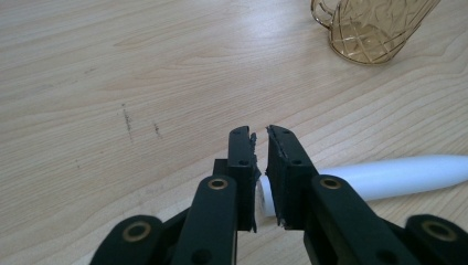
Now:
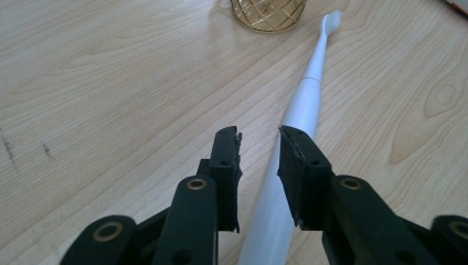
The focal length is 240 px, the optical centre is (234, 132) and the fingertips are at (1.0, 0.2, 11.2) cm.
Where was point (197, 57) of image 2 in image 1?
[293, 75]
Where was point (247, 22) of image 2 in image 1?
[343, 52]
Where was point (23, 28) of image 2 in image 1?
[151, 29]
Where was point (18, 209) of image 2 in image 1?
[128, 172]
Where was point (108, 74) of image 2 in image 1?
[214, 76]
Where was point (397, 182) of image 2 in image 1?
out of view
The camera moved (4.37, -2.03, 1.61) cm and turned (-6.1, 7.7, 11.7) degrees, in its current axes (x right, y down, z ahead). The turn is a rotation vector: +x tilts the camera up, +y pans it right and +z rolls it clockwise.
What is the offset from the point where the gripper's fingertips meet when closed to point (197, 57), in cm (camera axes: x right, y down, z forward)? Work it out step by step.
Same point in image 1: (293, 75)
Lens distortion: small
Without the rotation = (293, 75) rotated by (6.1, -7.7, -11.7) degrees = (246, 41)
Parallax in x = 246 - 197 = 49 px
Pixels from centre = 246 - 234 = 12 px
Depth = (focal length * move right - pixels from centre * move ahead) / parallax = (240 * 4.37 - 12 * 1.61) / 49 = (1048.8 - 19.32) / 49 = 1029.48 / 49 = 21.0 cm
Right of the camera = (x - centre x) * depth / focal length = (197 - 234) * 21.0 / 240 = -3.2 cm
Down from the camera = (y - centre y) * depth / focal length = (57 - 132) * 21.0 / 240 = -6.6 cm
Offset = (right, down, depth) - fingertips = (-3.2, -6.6, 21.0) - (1.0, 0.2, 11.2) = (-4.2, -6.8, 9.8) cm
Would closing now pinch that exact spot? no
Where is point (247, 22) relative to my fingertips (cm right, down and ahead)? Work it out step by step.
Same point in image 1: (343, 52)
Lens distortion: small
Without the rotation = (343, 52) rotated by (6.1, -7.7, -11.7) degrees = (290, 10)
Parallax in x = 290 - 247 = 43 px
Pixels from centre = 290 - 234 = 56 px
Depth = (focal length * move right - pixels from centre * move ahead) / parallax = (240 * 4.37 - 56 * 1.61) / 43 = (1048.8 - 90.16) / 43 = 958.64 / 43 = 22.3 cm
Right of the camera = (x - centre x) * depth / focal length = (247 - 234) * 22.3 / 240 = 1.2 cm
Down from the camera = (y - centre y) * depth / focal length = (22 - 132) * 22.3 / 240 = -10.2 cm
Offset = (right, down, depth) - fingertips = (1.2, -10.2, 22.3) - (1.0, 0.2, 11.2) = (0.2, -10.4, 11.1) cm
Would closing now pinch that exact spot? no
